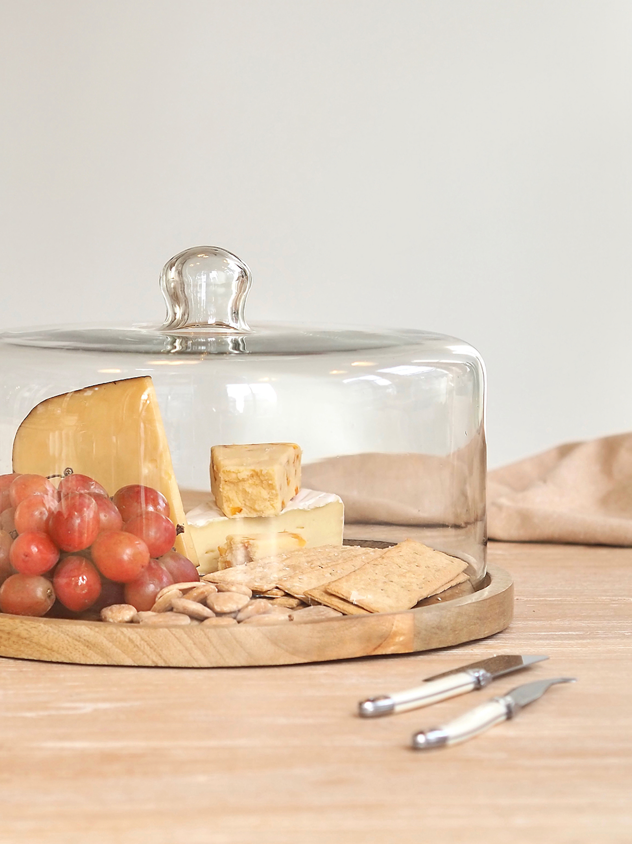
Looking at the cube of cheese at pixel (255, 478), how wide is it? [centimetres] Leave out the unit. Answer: 4.3
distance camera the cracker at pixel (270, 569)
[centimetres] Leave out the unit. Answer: 73.2
